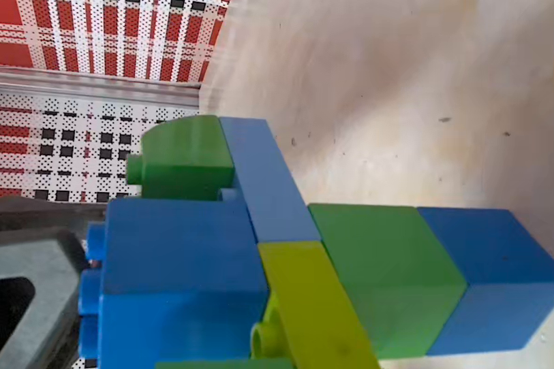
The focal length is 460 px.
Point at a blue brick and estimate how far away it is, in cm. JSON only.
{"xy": [518, 283], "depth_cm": 13.1}
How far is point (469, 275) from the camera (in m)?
0.13
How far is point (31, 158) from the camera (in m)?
0.84
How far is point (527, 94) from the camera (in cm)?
15.5
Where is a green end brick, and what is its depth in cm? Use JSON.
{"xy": [182, 167], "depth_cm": 14.1}
